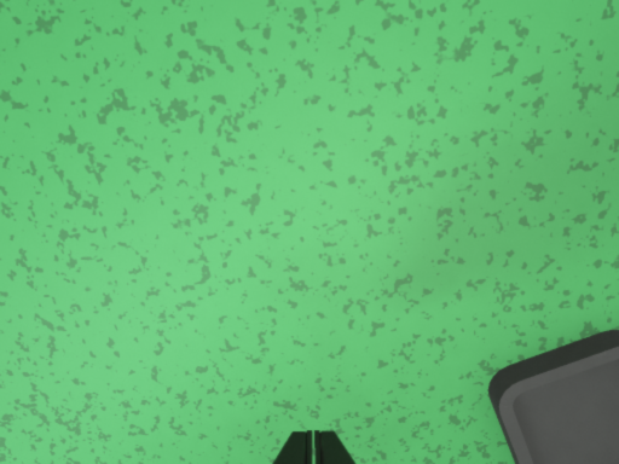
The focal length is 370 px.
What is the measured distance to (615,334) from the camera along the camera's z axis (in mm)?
191

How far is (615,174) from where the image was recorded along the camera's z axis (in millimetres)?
174

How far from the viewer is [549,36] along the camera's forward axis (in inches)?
6.28

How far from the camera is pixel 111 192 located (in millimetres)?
181

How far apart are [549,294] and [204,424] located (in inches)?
8.09

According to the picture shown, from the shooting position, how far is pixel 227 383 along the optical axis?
20.9cm

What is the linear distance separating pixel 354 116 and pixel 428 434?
0.607 ft

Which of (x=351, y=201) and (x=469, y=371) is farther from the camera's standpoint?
(x=469, y=371)

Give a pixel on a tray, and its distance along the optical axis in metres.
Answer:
(562, 406), 0.205 metres

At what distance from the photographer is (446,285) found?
0.625ft

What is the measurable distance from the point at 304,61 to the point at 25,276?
0.594 ft

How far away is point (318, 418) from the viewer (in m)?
0.214

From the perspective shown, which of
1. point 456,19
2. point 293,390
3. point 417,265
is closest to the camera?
point 456,19

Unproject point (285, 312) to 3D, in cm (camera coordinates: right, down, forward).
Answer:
(-1.3, 4.3, 19.6)

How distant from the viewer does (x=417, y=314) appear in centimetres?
19.5

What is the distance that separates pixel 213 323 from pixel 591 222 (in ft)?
0.655

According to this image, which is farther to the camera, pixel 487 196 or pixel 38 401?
pixel 38 401

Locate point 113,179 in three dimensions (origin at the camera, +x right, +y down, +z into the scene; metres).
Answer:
(-0.096, -0.026, 0.180)
